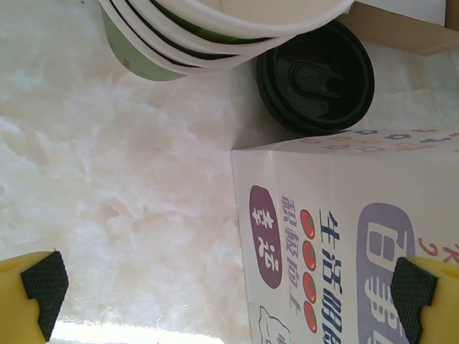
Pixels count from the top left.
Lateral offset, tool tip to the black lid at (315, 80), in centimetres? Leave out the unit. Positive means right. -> 6.6
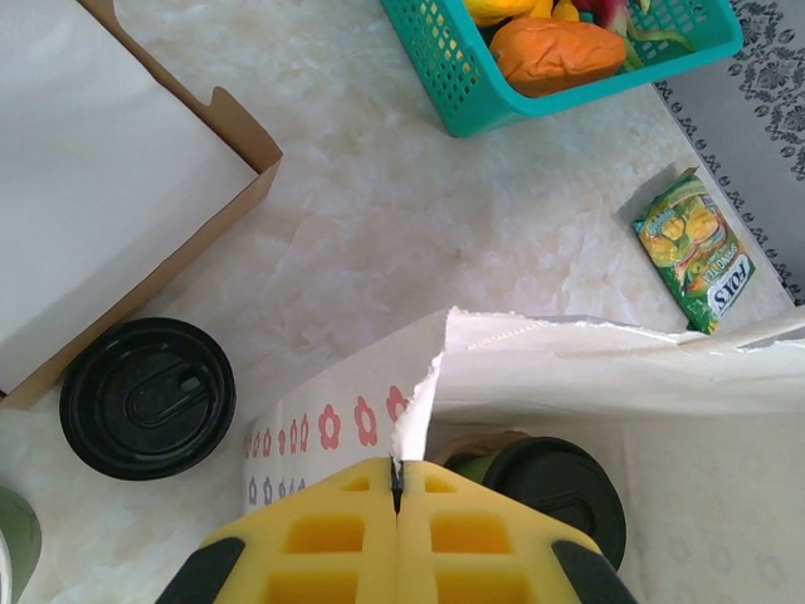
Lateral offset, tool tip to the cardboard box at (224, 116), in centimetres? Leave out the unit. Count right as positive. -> -11.5
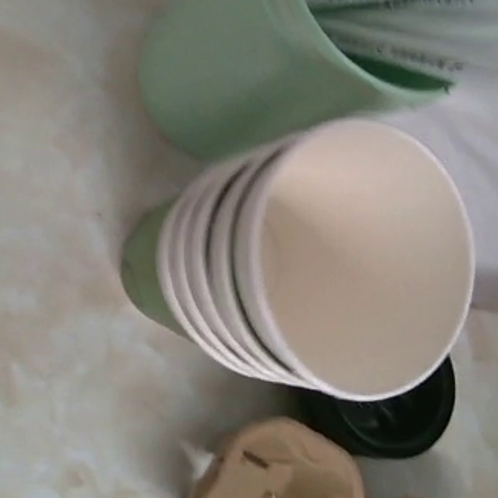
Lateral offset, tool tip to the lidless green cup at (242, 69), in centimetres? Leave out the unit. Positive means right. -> 1.0
